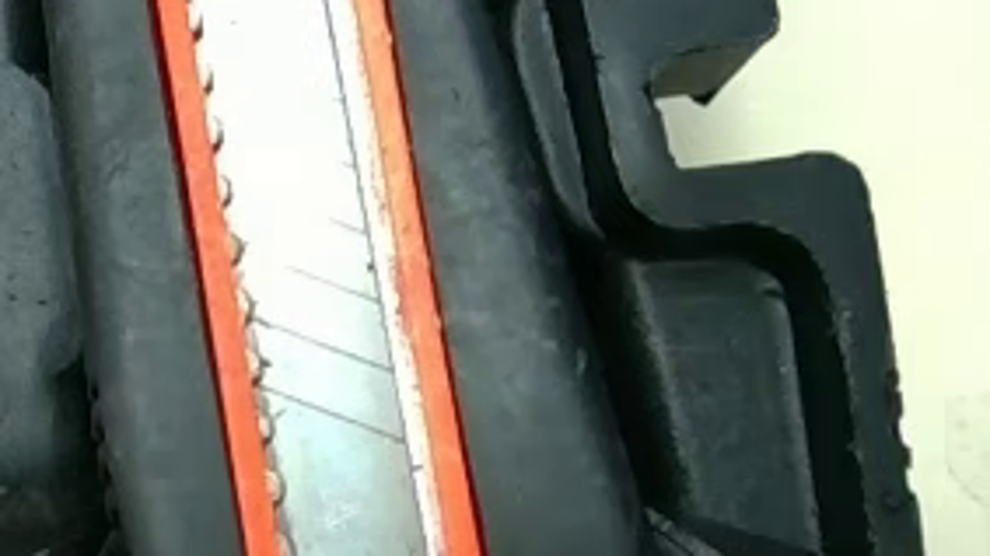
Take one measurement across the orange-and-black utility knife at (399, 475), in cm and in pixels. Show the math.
Real size: about 3.5 cm
Edge pixels: (112, 494), (625, 461)
Apparent size = sqrt((625 - 112)^2 + (494 - 461)^2) = 514 px
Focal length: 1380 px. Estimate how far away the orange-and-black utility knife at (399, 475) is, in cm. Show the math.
Distance from the camera = focal length * real size / apparent size = 1380 * 3.5 / 514 = 9.4 cm
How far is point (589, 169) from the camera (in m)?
0.10
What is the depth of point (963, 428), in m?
0.13
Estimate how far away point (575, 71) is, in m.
0.10
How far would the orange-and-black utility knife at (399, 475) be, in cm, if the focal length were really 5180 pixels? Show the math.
Distance from the camera = focal length * real size / apparent size = 5180 * 3.5 / 514 = 35.3 cm
